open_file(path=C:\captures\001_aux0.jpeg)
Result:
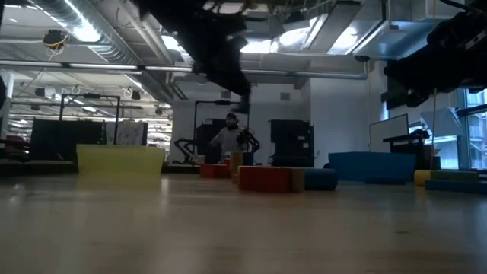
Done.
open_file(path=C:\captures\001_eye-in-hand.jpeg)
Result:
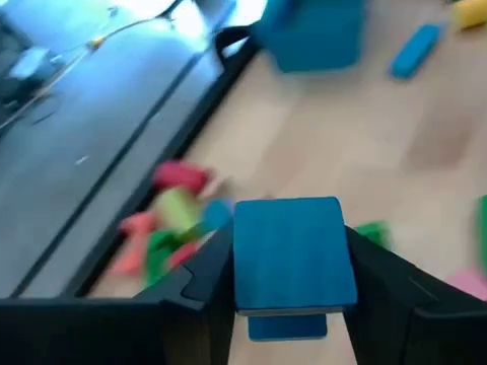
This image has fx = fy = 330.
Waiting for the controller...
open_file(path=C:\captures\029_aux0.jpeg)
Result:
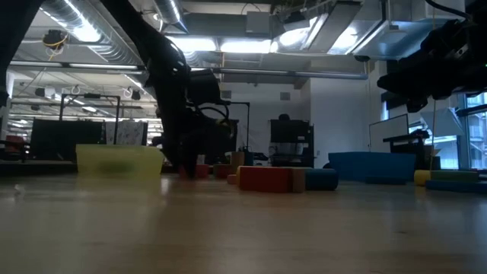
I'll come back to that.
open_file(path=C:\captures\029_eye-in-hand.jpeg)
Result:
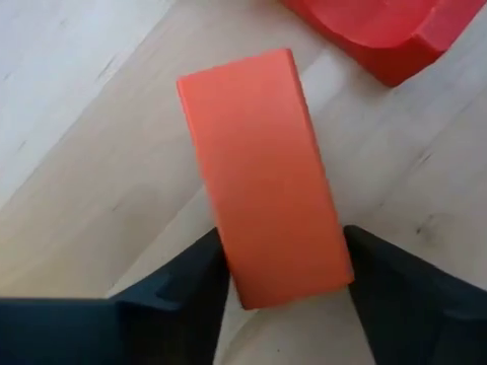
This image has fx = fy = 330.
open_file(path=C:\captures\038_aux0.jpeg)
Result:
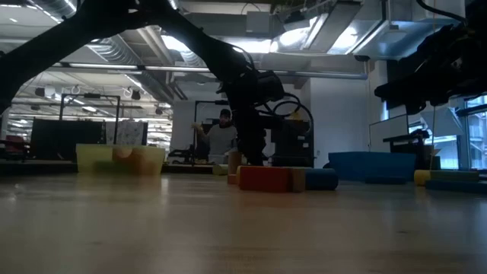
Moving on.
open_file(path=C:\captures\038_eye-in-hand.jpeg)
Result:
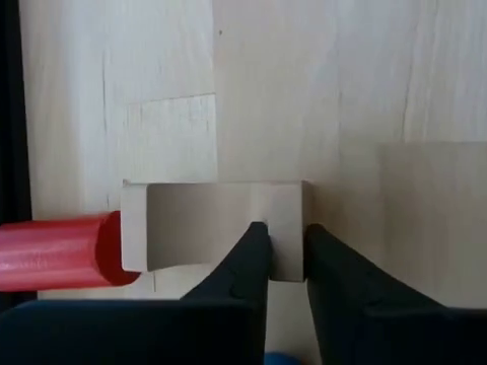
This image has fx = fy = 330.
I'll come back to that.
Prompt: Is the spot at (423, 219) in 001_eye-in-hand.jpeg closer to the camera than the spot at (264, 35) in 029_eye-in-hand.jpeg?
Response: no

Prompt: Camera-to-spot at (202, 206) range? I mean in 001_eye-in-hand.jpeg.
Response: approximately 341 mm

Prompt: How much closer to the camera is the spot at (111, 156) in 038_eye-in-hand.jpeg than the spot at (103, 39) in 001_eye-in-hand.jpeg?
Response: 2647 mm

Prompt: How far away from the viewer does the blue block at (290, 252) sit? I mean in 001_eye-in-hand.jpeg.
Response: approximately 82 mm

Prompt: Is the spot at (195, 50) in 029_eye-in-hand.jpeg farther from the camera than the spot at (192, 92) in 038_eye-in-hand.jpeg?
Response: no

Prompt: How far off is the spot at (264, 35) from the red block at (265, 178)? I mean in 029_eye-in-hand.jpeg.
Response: approximately 50 mm

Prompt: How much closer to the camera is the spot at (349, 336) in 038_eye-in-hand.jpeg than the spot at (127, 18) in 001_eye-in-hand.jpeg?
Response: 2790 mm

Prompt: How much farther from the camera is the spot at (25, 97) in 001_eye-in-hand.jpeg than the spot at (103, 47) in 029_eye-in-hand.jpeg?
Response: 2640 mm

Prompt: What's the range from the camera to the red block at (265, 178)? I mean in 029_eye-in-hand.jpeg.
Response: approximately 77 mm

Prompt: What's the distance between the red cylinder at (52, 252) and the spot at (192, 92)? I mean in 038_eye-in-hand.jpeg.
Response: approximately 76 mm

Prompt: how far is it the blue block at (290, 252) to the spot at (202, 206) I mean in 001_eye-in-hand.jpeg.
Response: approximately 264 mm

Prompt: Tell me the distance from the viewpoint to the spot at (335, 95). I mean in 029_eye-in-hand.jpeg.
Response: approximately 101 mm

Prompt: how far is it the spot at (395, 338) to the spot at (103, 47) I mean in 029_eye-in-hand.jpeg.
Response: approximately 115 mm

